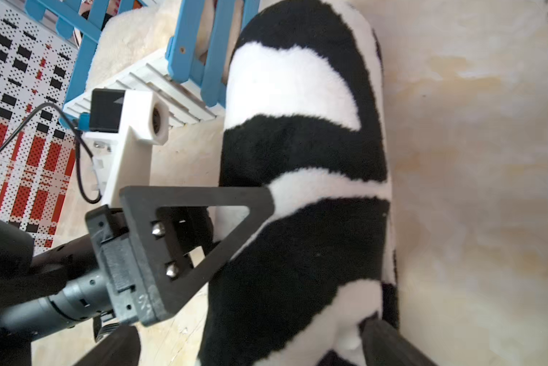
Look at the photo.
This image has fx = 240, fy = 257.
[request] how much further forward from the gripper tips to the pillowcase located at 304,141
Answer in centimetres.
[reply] About 8 cm along the axis.
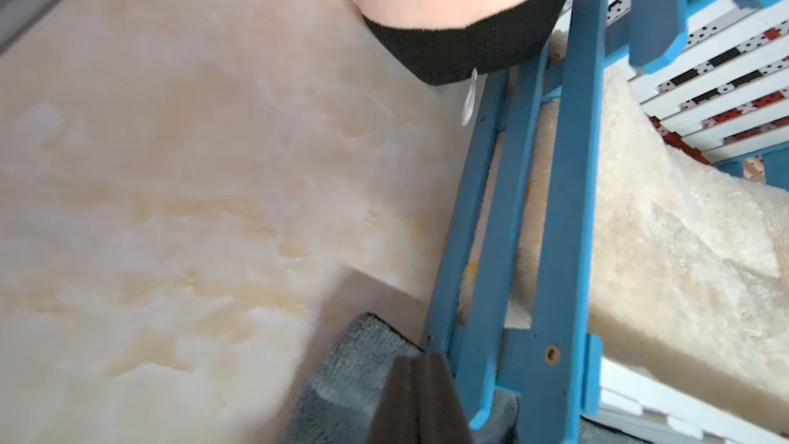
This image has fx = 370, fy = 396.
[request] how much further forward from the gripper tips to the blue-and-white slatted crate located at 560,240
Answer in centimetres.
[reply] About 5 cm along the axis.
